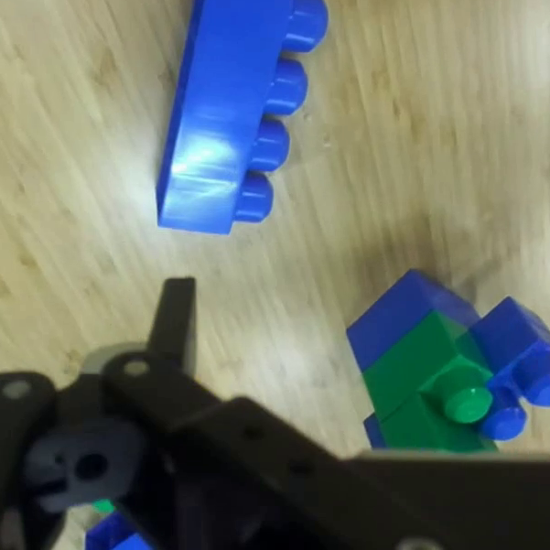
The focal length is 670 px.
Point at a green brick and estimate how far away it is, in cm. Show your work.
Position in the image: (432, 365)
Edge pixels: (395, 343), (466, 423)
Size in pixels = sqrt((466 - 395)^2 + (423 - 343)^2) = 107 px
Physical size ≈ 6.1 cm
Depth = focal length * physical size / size in pixels = 670 * 6.1 / 107 = 38.2 cm
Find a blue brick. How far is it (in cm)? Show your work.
Position in the image: (257, 17)
Edge pixels: (176, 91), (290, 113)
Size in pixels = sqrt((290 - 176)^2 + (113 - 91)^2) = 116 px
Physical size ≈ 5.5 cm
Depth = focal length * physical size / size in pixels = 670 * 5.5 / 116 = 31.8 cm
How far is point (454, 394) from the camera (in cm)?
35.9
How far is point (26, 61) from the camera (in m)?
0.318
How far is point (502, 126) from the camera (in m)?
0.372
